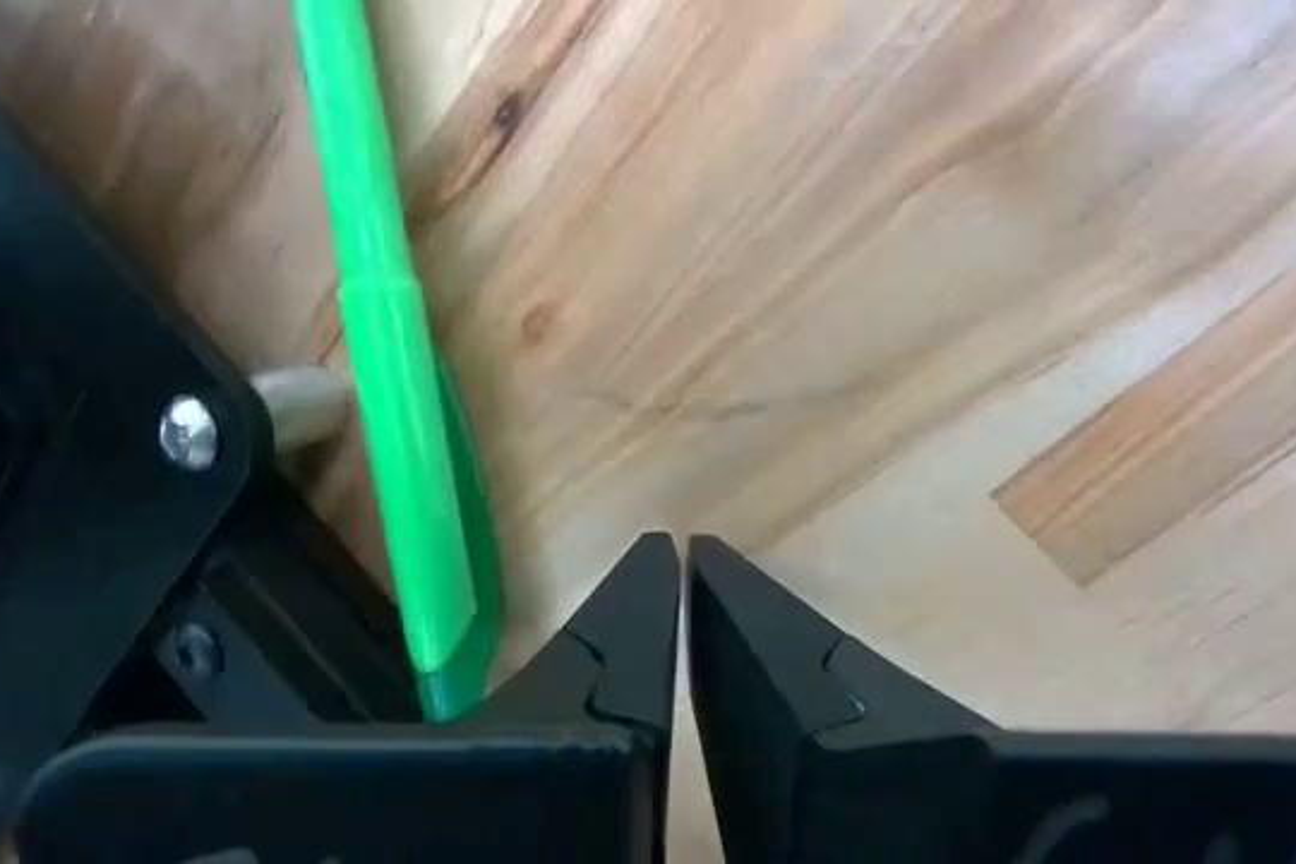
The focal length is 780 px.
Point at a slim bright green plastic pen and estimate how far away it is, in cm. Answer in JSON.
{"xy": [394, 361], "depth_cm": 10.5}
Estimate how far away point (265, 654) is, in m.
0.115
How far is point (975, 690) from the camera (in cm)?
10.3
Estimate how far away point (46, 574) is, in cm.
12.3
